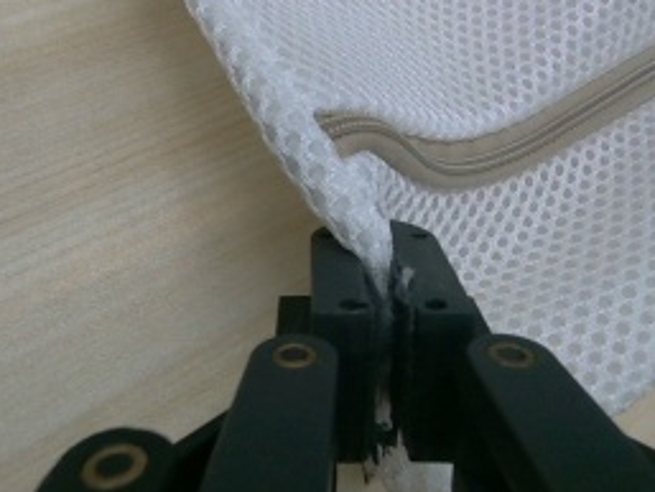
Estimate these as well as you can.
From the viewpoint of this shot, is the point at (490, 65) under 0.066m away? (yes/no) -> no
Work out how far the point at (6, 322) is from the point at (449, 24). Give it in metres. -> roughly 0.140m
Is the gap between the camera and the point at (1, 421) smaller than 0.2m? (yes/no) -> yes
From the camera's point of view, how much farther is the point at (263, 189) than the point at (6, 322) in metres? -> Looks like 0.025m.
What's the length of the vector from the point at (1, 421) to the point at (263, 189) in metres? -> I'd say 0.071m.
